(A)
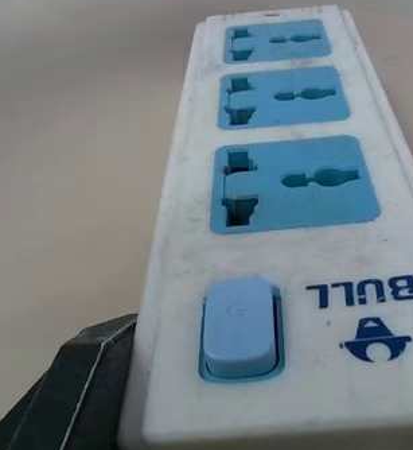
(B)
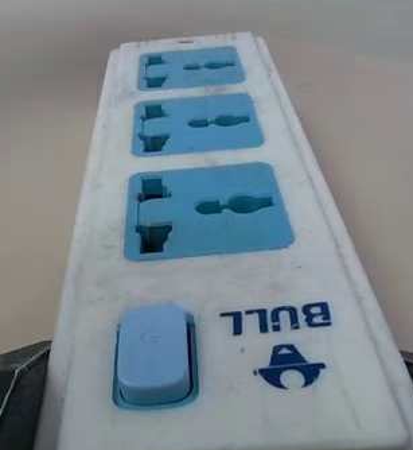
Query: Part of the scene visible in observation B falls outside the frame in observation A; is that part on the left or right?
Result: Right.
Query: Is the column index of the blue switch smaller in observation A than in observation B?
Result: No.
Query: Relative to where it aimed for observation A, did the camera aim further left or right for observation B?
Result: Right.
